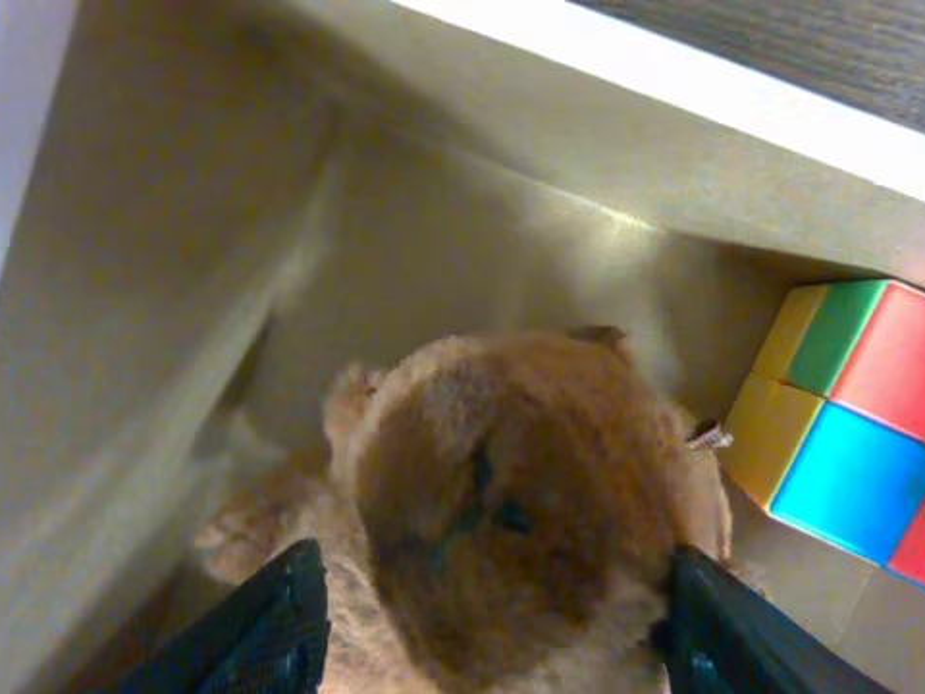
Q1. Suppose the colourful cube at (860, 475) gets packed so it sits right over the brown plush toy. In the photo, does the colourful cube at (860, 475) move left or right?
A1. left

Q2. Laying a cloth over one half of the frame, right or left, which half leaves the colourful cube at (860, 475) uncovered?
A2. left

